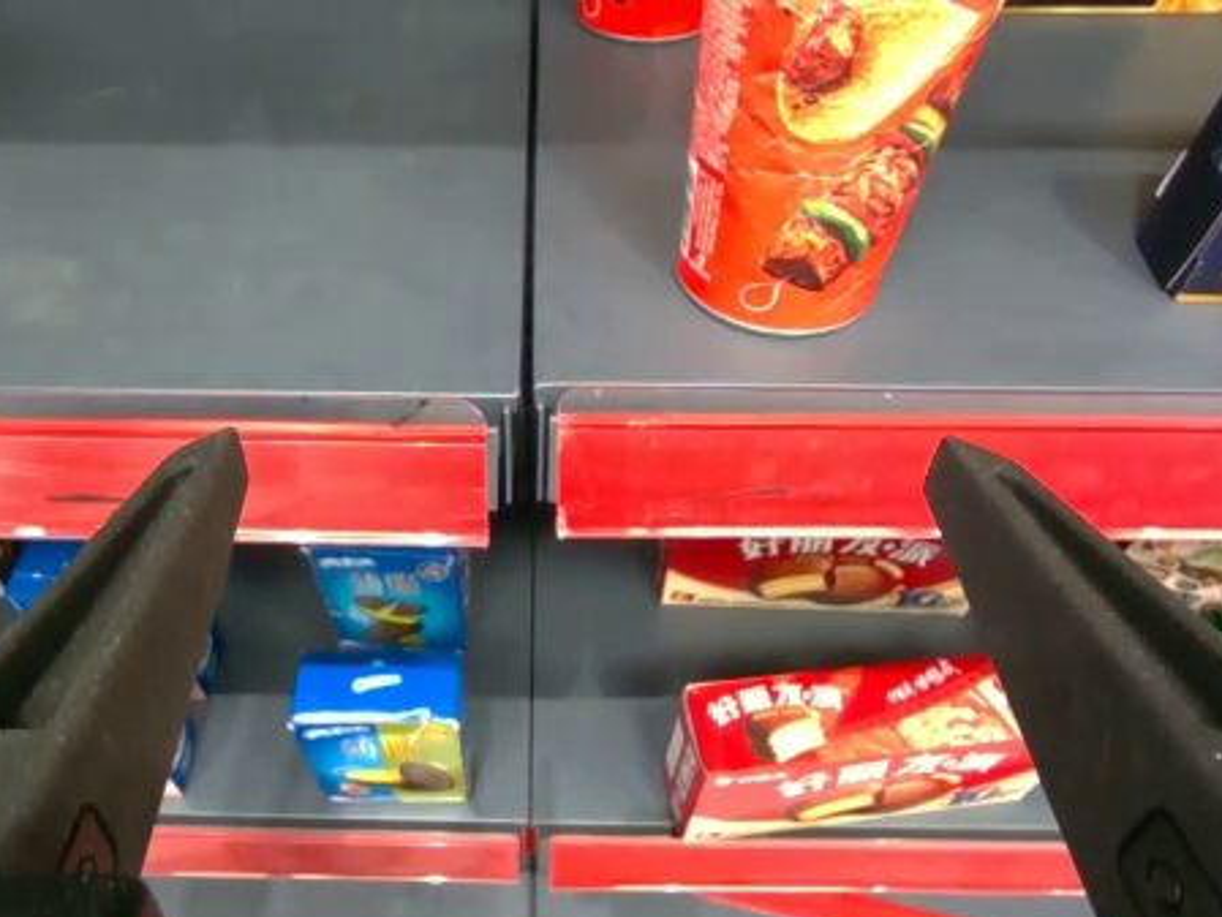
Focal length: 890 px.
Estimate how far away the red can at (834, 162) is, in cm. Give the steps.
Real span ≈ 6.6 cm
Endpoints: (688, 150), (927, 171)
Span in the image = sqrt((927 - 688)^2 + (171 - 150)^2) = 240 px
Distance = focal length * real span / span in the image = 890 * 6.6 / 240 = 24.5 cm
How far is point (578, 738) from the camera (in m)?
0.611
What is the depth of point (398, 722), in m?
0.503
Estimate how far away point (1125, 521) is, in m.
0.274
